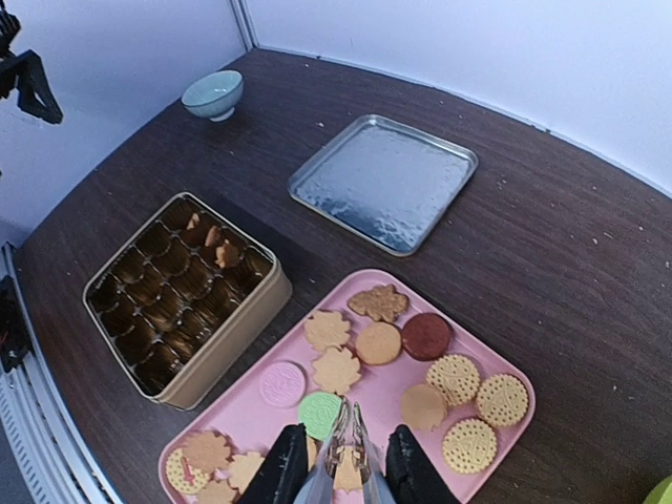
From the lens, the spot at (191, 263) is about 34.7 centimeters away.
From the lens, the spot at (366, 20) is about 54.0 centimeters away.
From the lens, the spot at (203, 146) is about 53.4 centimeters away.
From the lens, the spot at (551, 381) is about 27.5 centimeters away.
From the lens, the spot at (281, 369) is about 31.3 centimeters away.
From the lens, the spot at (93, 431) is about 29.7 centimeters away.
